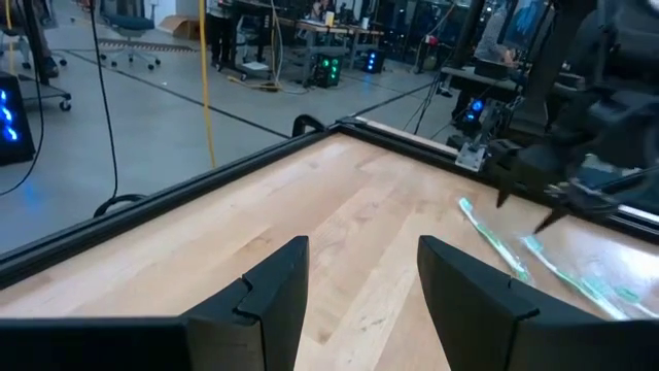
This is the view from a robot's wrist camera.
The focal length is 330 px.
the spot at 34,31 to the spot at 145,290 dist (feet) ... 11
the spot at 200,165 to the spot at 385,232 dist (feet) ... 7
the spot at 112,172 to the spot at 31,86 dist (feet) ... 5
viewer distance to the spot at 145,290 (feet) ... 1
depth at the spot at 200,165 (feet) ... 7
